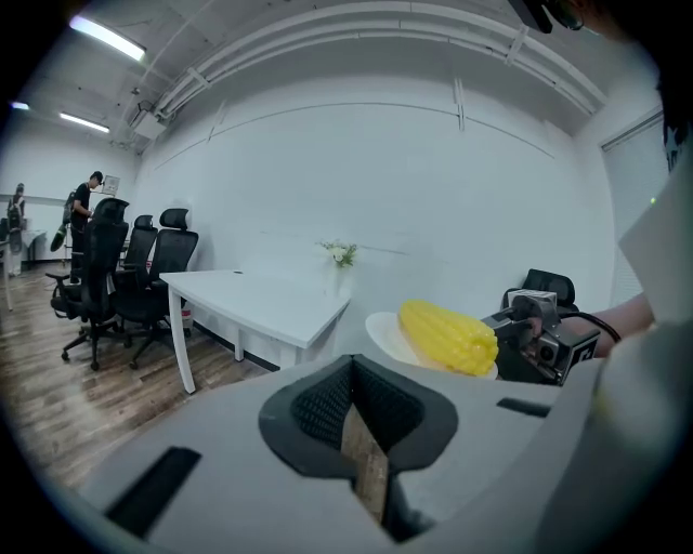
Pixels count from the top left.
Question: Pick the nearer of point (x=222, y=172) and the table at (x=259, y=299).
Answer: The table at (x=259, y=299) is in front.

Question: Quick one: depth of point (x=469, y=276) (cm)?
Answer: Its depth is about 89.1 centimetres.

Question: Please tell me the depth of point (x=360, y=224) as seen from the camera. Answer in cm.
Answer: Approximately 100.5 centimetres.

Question: Is point (x=321, y=182) more distant from the camera than 70 centimetres?
Answer: Yes

